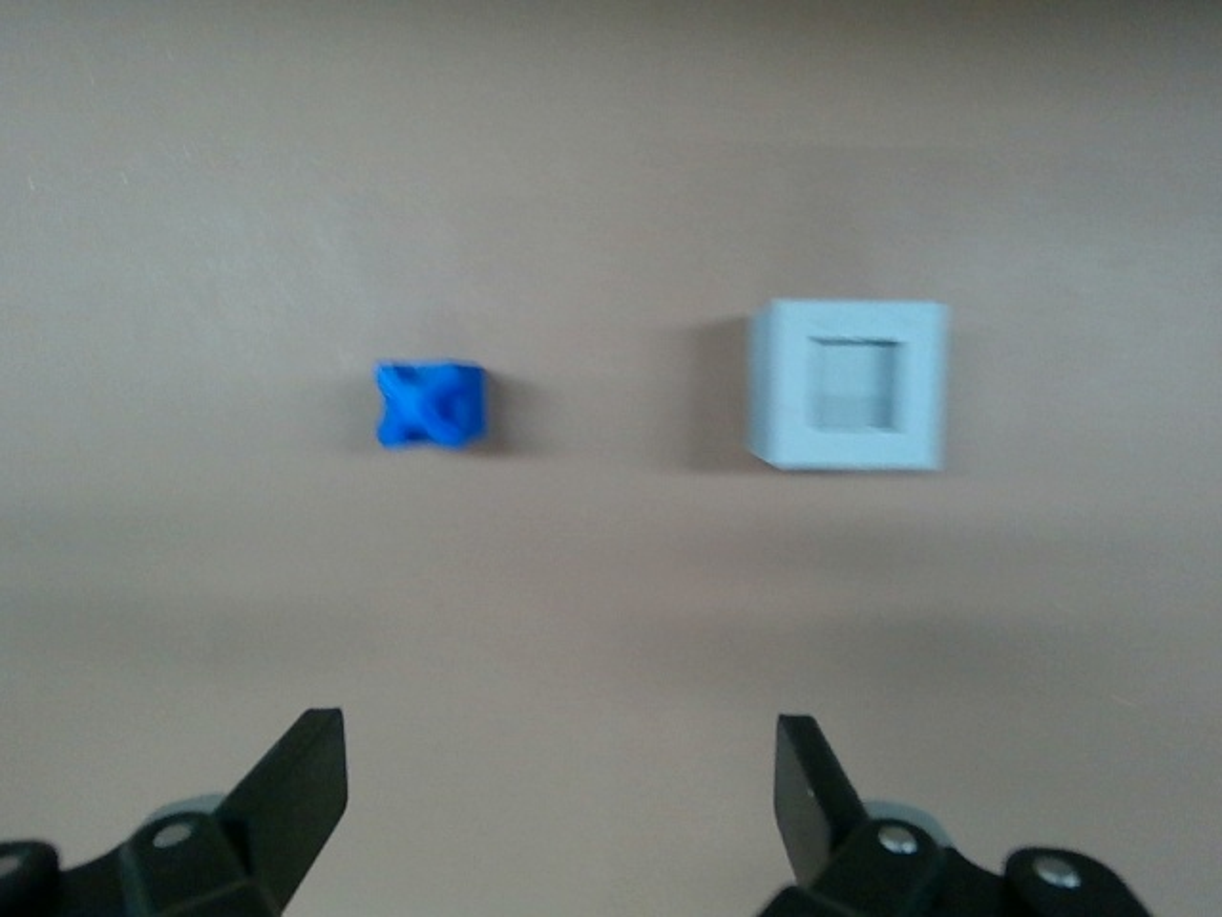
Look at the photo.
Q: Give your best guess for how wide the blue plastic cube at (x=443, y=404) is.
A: Approximately 1.8 inches.
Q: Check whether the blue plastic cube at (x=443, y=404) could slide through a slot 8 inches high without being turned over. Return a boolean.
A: True
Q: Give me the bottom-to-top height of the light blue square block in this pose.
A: Approximately 3.1 inches.
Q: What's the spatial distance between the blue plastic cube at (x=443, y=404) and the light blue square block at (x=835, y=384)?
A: Approximately 8.5 inches.
